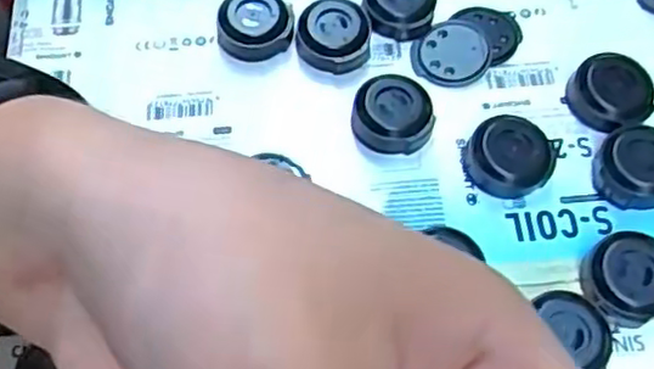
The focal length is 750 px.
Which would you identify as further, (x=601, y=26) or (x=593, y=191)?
(x=601, y=26)

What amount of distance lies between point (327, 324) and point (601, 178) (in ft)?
0.670

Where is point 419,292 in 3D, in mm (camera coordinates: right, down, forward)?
(14, 17, 115)

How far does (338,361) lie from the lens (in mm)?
101

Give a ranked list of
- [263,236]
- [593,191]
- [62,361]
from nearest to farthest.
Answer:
[263,236]
[62,361]
[593,191]

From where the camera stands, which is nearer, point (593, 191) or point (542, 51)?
point (593, 191)

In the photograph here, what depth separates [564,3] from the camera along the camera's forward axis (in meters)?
0.321

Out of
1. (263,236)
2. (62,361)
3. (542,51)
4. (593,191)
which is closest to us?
(263,236)

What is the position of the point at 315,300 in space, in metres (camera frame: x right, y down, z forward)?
(-0.002, 0.016, 0.103)

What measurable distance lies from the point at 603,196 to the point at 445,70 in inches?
3.01

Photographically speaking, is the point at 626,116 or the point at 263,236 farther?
the point at 626,116

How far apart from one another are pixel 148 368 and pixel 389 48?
224 mm

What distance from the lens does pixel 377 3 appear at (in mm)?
306

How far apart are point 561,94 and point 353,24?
86 mm

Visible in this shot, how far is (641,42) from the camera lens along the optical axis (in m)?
0.309

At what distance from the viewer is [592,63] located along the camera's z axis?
0.291 metres

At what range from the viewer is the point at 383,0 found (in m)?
0.305

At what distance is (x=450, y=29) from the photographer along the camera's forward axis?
0.307m

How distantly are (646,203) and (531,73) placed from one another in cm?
6.6

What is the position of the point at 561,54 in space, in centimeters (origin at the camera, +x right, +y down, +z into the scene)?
(9.5, -5.3, 30.8)

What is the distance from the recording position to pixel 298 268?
0.347 feet

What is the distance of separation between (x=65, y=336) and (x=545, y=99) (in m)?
0.223

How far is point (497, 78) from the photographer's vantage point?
0.301 metres
